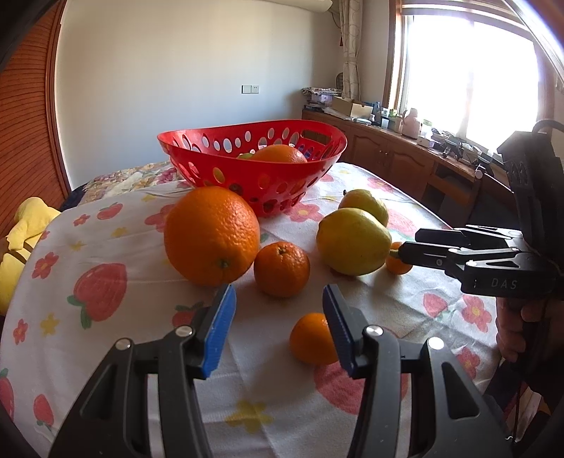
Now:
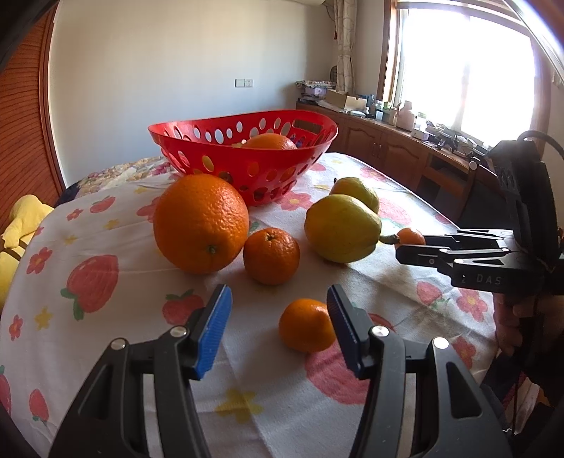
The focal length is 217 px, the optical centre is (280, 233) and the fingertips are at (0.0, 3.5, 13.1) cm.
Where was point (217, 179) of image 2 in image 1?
[228, 192]
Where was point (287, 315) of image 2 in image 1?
[298, 329]
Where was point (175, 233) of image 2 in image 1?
[187, 246]
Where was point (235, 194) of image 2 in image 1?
[247, 207]
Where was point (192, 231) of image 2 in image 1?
[204, 245]
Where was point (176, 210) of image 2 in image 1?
[188, 224]
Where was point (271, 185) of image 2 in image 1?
[281, 197]
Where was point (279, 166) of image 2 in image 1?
[289, 178]
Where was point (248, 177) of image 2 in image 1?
[259, 189]
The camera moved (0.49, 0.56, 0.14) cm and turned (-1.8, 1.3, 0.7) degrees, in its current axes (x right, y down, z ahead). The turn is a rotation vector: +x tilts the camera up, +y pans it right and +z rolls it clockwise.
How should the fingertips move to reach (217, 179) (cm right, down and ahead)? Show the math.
Match in image 1: (228, 192)
Lens distortion: small
Without the rotation = (228, 192) rotated by (1.8, -1.3, -0.7) degrees = (222, 185)
Disparity in y = 185 - 179 = 6 px, too small to triangulate
Depth ≈ 15.5 cm
Right of the camera ≈ -4.7 cm
Down from the camera ≈ -4.1 cm
Offset = (right, down, depth) - fingertips = (-4.7, -4.1, 15.5) - (0.0, 3.5, 13.1) = (-4.7, -7.6, 2.4) cm
Would the fingertips close on that exact spot? no
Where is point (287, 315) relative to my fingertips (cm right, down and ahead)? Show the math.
Match in image 1: (298, 329)
Lens distortion: small
Without the rotation = (298, 329) rotated by (1.8, -1.3, -0.7) degrees = (294, 321)
Disparity in x = 294 - 287 = 7 px, too small to triangulate
Depth ≈ 12.4 cm
Right of the camera ≈ 0.4 cm
Down from the camera ≈ 4.9 cm
Offset = (right, down, depth) - fingertips = (0.4, 4.9, 12.4) - (0.0, 3.5, 13.1) = (0.4, 1.4, -0.7) cm
Would the fingertips close on that exact spot? maybe
